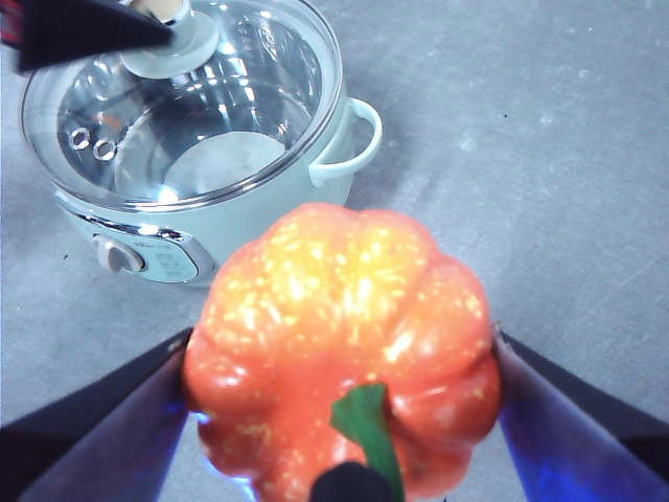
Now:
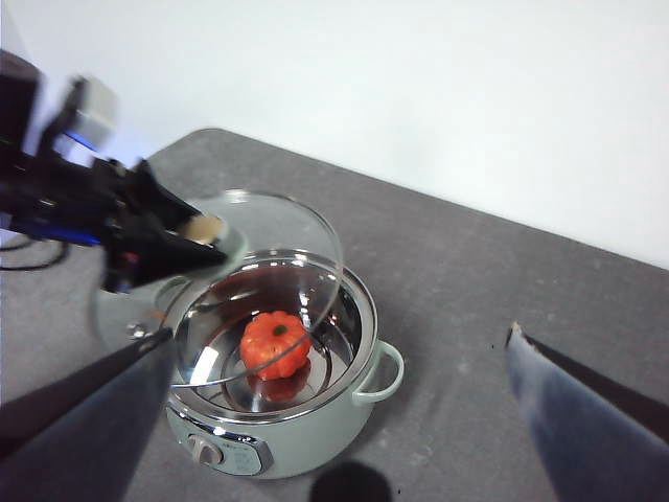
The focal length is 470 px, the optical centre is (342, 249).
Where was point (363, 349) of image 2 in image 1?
[322, 106]
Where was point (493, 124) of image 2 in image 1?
out of view
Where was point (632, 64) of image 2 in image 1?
out of view
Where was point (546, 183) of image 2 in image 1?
out of view
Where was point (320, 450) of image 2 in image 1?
hidden
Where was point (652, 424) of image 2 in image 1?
on the gripper
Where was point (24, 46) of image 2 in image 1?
out of view
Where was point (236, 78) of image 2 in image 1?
out of view
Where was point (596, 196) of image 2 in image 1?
out of view
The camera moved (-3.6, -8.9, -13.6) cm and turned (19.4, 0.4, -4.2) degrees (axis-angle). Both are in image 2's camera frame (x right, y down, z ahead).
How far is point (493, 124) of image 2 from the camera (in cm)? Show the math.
Same point in image 1: out of view, so can't triangulate
Estimated depth ≈ 77.9 cm
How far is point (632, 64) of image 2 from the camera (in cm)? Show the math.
Same point in image 1: out of view, so can't triangulate
Estimated depth ≈ 62.3 cm
